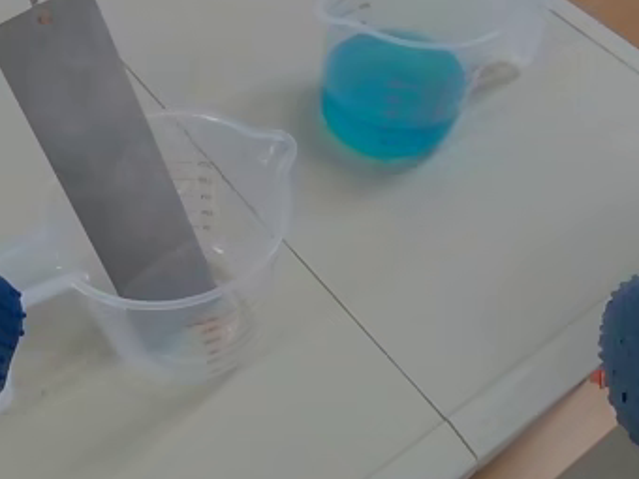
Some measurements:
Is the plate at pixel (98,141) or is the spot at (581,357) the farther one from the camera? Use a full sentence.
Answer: Of the plate at pixel (98,141) and the spot at (581,357), the one sitting further away is the spot at (581,357).
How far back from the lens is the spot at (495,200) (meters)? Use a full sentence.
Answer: The camera sees the spot at (495,200) at a depth of 0.399 meters.
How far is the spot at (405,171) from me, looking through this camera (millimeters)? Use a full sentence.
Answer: The distance between the lens and the spot at (405,171) is 403 millimeters.
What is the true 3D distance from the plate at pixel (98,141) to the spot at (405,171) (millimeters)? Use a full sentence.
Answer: distance from the plate at pixel (98,141) to the spot at (405,171) is roughly 176 millimeters
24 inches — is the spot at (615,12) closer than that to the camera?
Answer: no
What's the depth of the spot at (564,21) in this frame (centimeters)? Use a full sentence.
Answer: In this image, the depth of the spot at (564,21) is roughly 48.9 centimeters.
